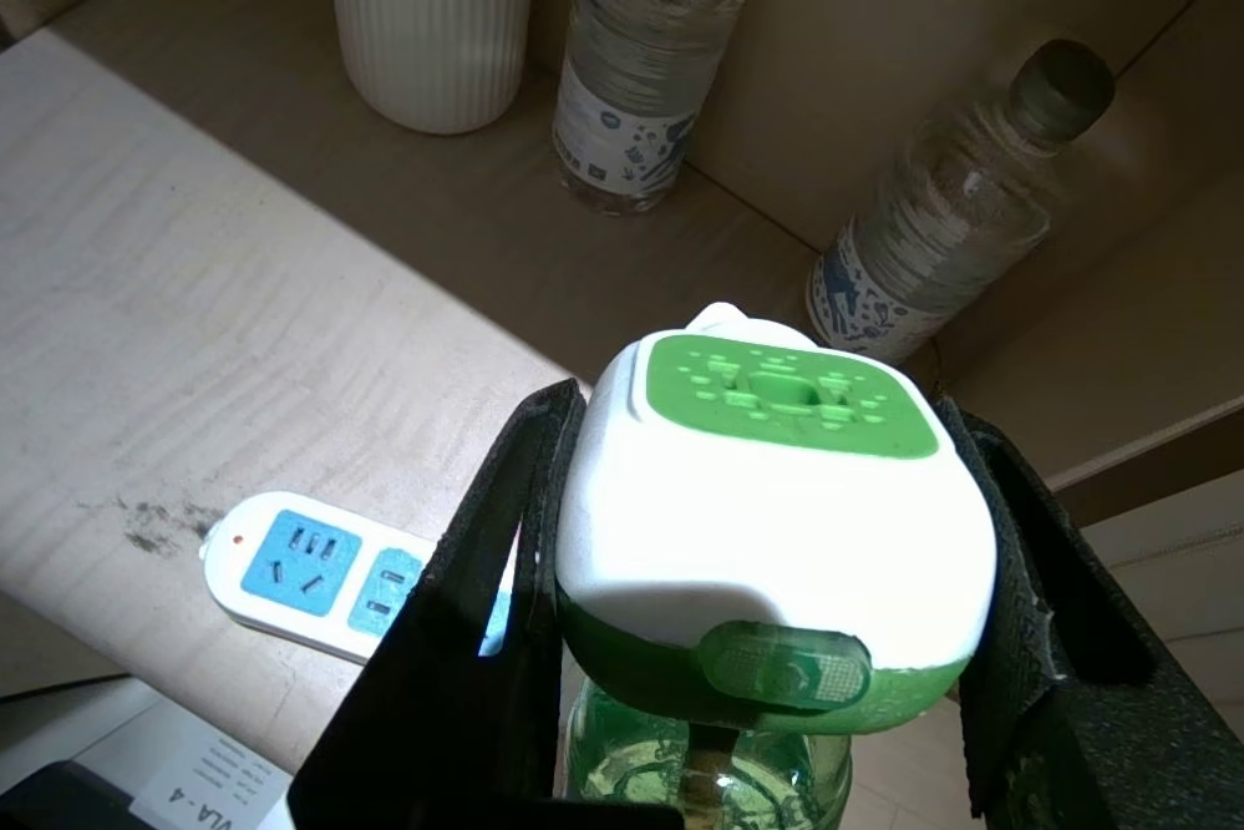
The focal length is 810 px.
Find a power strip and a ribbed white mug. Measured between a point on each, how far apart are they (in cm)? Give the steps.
Power strip: at (314, 571), depth ≈ 31.3 cm
Ribbed white mug: at (435, 51), depth ≈ 38.1 cm
Gap across the image ≈ 23.9 cm
Depth gap = 38.1 - 31.3 = 6.8 cm
Straight-line distance = sqrt(gap across the image^2 + depth gap^2) = sqrt(23.9^2 + 6.8^2) = 24.8 cm
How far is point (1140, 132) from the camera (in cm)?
31.8
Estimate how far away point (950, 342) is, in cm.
45.1
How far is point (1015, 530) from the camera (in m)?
0.092
